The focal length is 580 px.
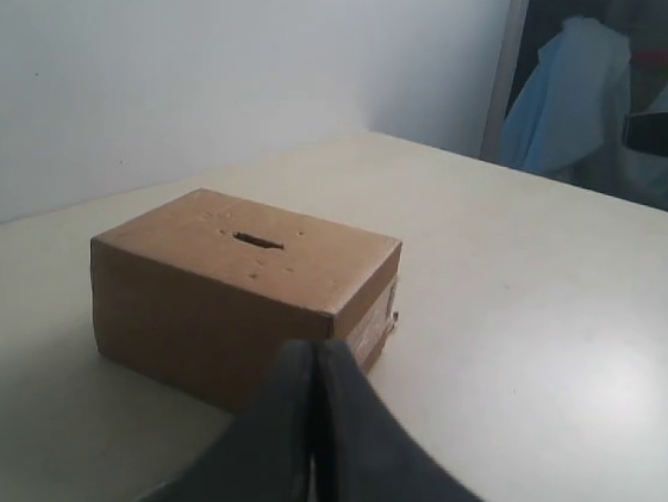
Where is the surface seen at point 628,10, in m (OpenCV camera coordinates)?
(0.840, -0.689, 1.696)

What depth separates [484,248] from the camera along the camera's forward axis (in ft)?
2.271

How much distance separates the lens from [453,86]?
52.21 inches

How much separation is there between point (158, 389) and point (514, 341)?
0.304 metres

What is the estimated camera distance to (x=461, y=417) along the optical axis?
43.6 centimetres

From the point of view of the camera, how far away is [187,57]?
74.9 cm

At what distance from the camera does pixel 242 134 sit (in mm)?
874

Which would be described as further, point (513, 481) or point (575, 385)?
point (575, 385)

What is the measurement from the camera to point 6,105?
602mm

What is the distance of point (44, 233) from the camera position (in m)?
0.635

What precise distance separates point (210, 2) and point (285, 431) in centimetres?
76.1

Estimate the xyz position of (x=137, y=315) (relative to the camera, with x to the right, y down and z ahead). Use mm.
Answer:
(-141, 46, 419)

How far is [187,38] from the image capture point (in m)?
0.738

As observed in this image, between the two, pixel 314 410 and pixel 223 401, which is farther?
pixel 223 401

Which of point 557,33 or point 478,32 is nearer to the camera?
point 478,32

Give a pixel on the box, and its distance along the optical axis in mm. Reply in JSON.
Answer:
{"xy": [233, 289], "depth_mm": 371}

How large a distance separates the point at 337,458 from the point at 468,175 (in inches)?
34.73

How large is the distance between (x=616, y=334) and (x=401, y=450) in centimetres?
53.6
